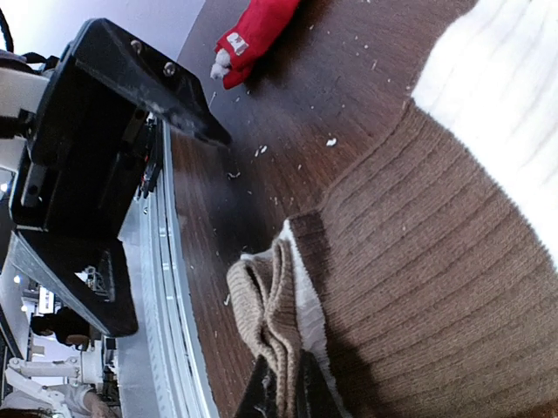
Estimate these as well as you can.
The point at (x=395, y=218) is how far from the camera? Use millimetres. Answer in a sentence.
The distance from the camera to the point at (x=395, y=218) is 81 mm.
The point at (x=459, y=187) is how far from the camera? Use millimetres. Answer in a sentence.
The distance from the camera to the point at (x=459, y=187) is 66 mm.
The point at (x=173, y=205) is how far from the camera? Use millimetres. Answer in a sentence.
The distance from the camera to the point at (x=173, y=205) is 285 mm.
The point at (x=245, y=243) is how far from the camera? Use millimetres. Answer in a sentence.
The distance from the camera to the point at (x=245, y=243) is 150 mm.
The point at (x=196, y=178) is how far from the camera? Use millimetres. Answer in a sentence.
The distance from the camera to the point at (x=196, y=178) is 233 mm.
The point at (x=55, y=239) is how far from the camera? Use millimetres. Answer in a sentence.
The distance from the camera to the point at (x=55, y=239) is 113 mm.
